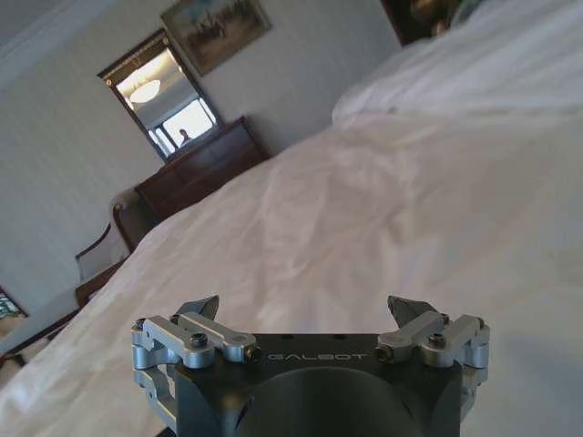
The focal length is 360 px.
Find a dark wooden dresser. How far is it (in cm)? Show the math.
Location: (230, 152)
Endpoints: (147, 203), (253, 138)
Span in pixels = √((253 - 147)² + (203 - 138)²) = 124 px
True span ≈ 111.6 cm
Distance from the camera = focal length · true span / span in pixels = 360 · 111.6 / 124 = 324.0 cm
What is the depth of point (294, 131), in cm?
350.1
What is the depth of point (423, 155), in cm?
52.9
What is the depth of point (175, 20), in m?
3.168
